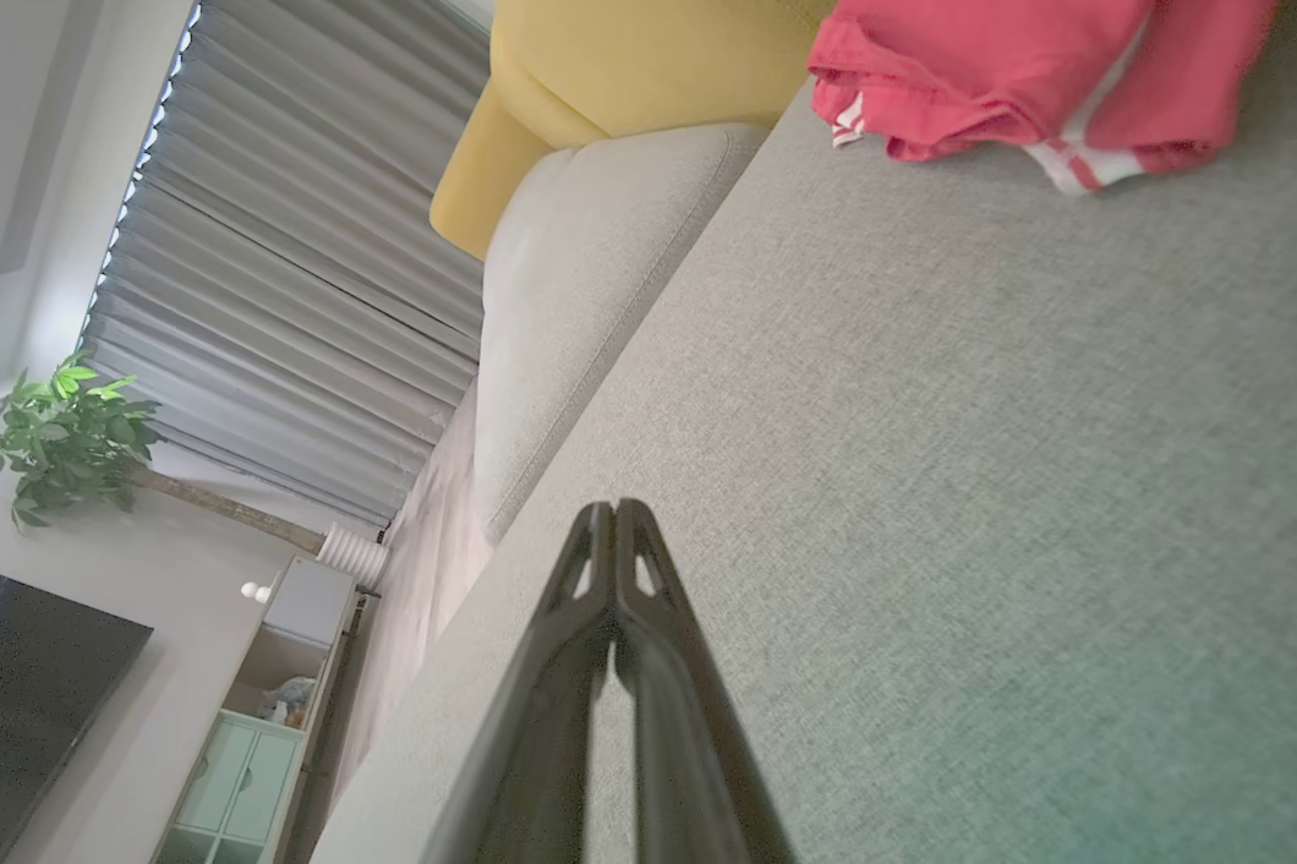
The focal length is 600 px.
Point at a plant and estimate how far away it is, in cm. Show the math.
Position in the image: (67, 436)
Edge pixels: (32, 527), (103, 383)
Span in the image = √((103 - 32)² + (527 - 383)²) = 161 px
Actual span ≈ 74.5 cm
Distance = focal length × actual span / span in the image = 600 × 74.5 / 161 = 277.6 cm
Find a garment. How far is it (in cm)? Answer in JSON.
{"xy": [999, 64], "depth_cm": 15.1}
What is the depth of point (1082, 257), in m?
0.15
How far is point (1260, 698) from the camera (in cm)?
9.4
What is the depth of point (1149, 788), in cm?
10.1
